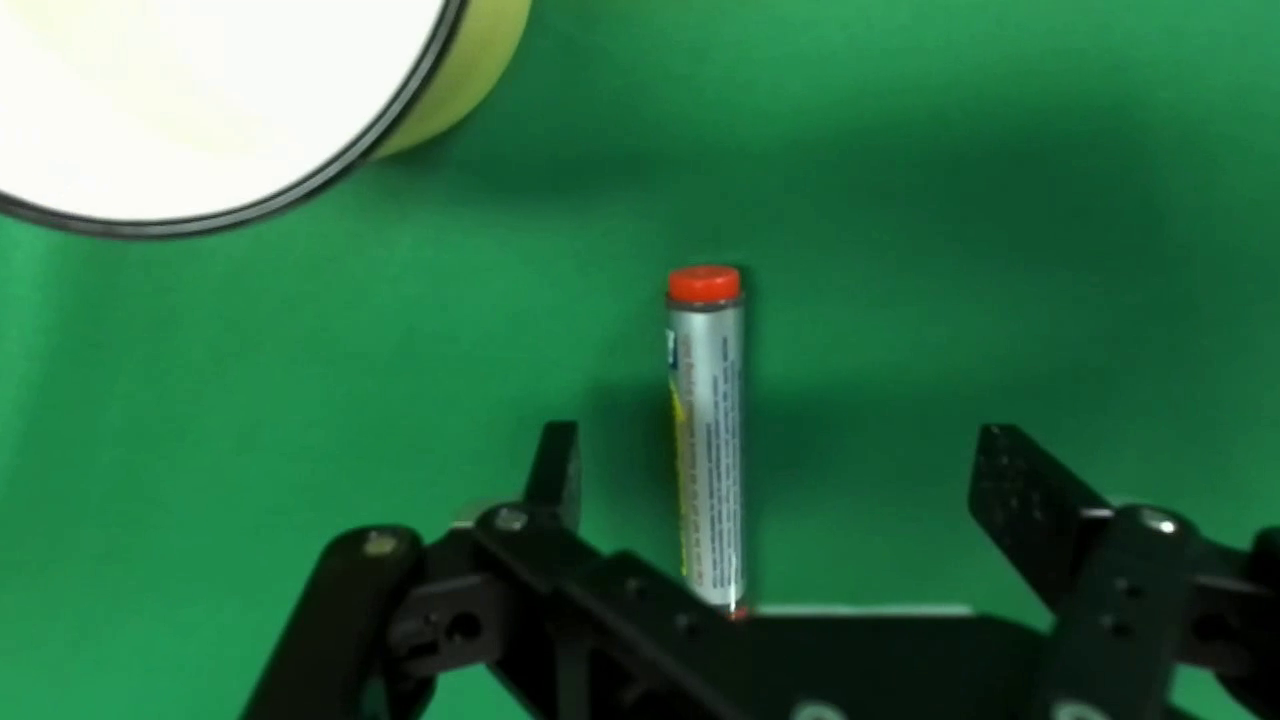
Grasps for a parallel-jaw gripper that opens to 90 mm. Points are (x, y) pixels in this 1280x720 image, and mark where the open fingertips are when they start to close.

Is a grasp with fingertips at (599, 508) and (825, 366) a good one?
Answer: Yes

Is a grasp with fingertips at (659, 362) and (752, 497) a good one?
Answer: No

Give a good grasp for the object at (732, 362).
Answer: [[632, 443], [785, 434]]

